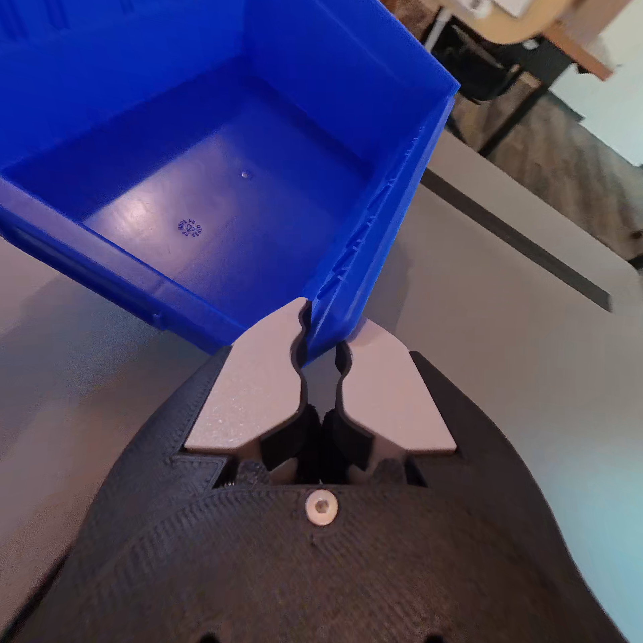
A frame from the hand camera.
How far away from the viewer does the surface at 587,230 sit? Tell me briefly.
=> Around 218.0cm.
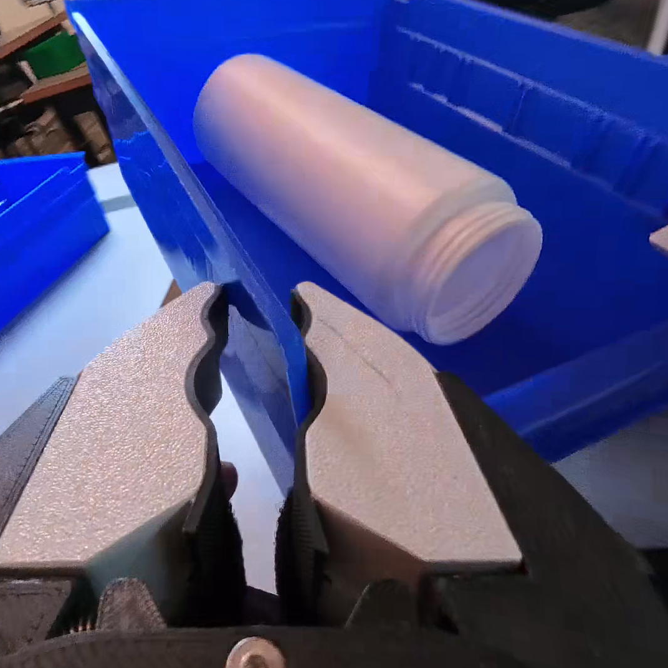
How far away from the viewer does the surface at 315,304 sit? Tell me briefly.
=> Around 11.4cm.
